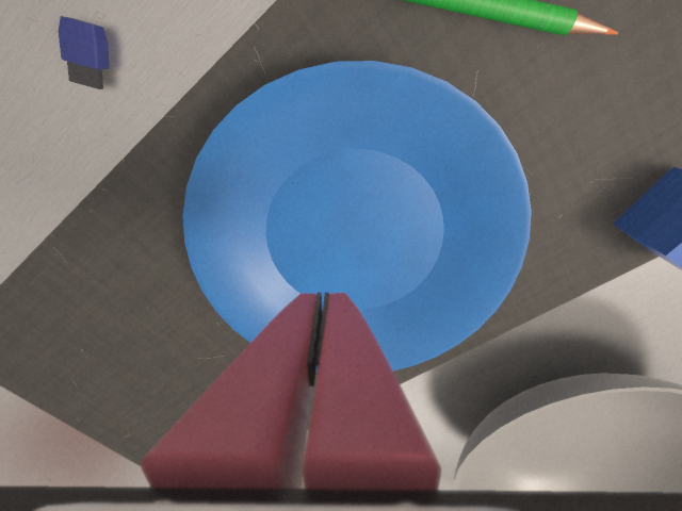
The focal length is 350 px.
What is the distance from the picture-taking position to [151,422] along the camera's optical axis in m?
0.295

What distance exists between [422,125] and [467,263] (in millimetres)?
84

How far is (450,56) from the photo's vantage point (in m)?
0.162

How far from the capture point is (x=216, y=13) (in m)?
0.157

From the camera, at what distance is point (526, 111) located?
17.3 cm

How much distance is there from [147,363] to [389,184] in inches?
8.72

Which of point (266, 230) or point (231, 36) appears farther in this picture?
point (266, 230)

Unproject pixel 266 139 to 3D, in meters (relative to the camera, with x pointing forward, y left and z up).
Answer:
(0.168, 0.036, 0.056)

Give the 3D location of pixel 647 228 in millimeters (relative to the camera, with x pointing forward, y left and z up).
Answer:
(181, -159, 14)

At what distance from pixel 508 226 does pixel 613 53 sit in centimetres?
8.9

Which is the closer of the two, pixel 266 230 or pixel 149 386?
pixel 266 230

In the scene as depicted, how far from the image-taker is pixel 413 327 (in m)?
0.224

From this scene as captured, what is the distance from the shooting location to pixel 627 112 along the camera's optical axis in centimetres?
17.2

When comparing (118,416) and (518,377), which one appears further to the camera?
(118,416)

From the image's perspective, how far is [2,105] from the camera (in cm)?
17.7

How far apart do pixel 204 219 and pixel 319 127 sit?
77mm

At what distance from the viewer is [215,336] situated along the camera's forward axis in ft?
0.812
